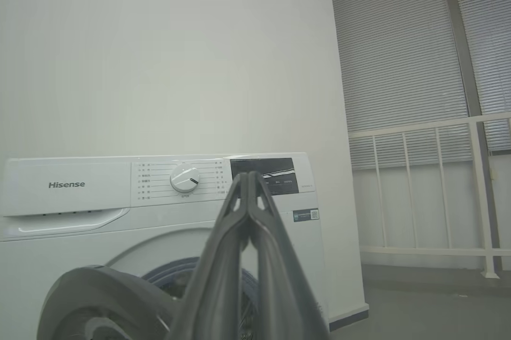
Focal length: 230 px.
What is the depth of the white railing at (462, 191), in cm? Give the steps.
Actual size ≈ 98.8 cm
Edge pixels: (456, 119), (469, 255)
Apparent size = √((469 - 456)² + (255 - 119)²) = 137 px
Distance = focal length · actual size / apparent size = 230 · 98.8 / 137 = 165.9 cm
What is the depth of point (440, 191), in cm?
169.9
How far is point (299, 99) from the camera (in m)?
1.22
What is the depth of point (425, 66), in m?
1.75
